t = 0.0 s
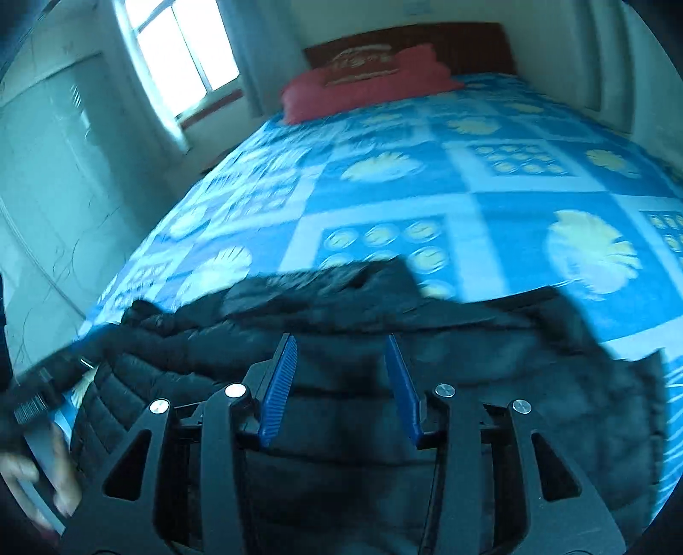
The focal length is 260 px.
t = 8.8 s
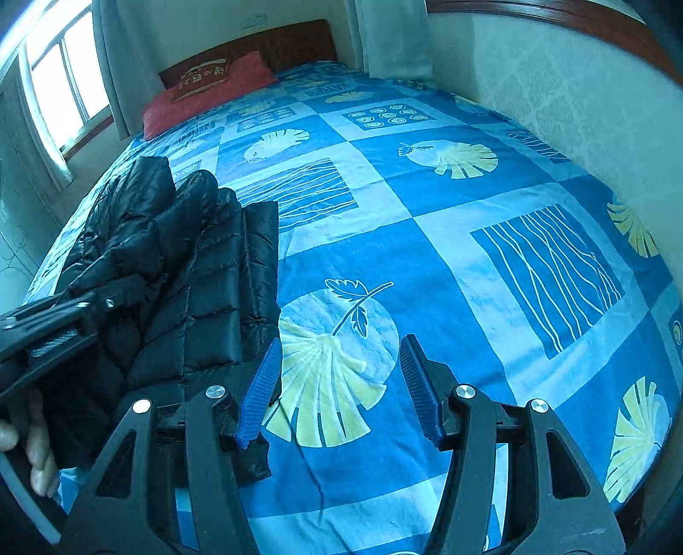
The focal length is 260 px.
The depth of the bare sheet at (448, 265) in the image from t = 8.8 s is 217 millimetres.
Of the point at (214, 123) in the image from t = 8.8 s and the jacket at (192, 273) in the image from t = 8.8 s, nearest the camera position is the jacket at (192, 273) in the image from t = 8.8 s.
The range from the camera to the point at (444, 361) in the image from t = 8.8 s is 170 millimetres.
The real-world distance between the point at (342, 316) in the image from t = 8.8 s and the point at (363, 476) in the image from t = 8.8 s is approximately 122 millimetres.
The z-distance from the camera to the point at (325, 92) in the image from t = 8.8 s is 696 millimetres.
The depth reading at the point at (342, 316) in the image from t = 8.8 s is 207 millimetres.
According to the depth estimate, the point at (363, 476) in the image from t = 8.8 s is 132 millimetres from the camera.
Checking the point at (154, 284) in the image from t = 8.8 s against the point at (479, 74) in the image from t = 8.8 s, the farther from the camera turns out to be the point at (479, 74) in the image from t = 8.8 s.
